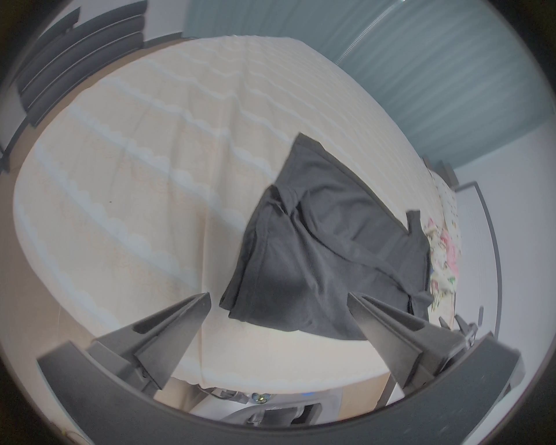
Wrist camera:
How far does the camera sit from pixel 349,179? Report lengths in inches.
approximately 9.7 in

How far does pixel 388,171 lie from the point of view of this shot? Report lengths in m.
approximately 0.376 m

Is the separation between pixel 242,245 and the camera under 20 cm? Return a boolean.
true

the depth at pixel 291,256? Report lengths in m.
approximately 0.158 m

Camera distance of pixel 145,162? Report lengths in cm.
approximately 11.9 cm

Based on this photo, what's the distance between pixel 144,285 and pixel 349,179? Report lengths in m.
approximately 0.312 m

